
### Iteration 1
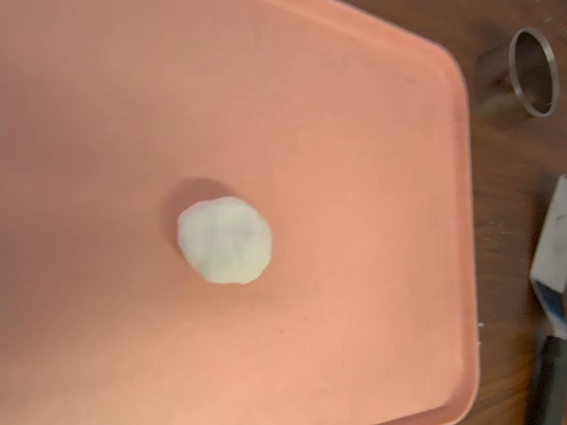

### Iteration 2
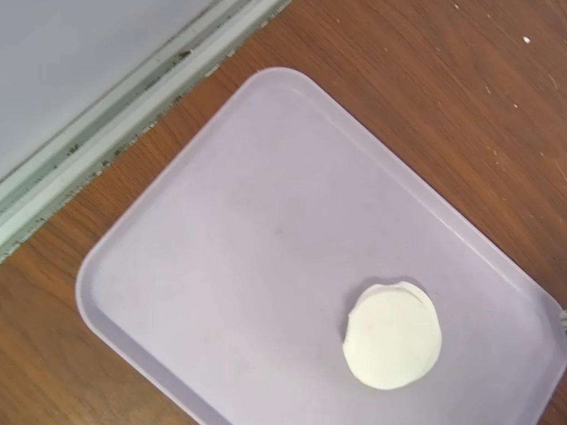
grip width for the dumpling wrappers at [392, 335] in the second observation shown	3.0 in.
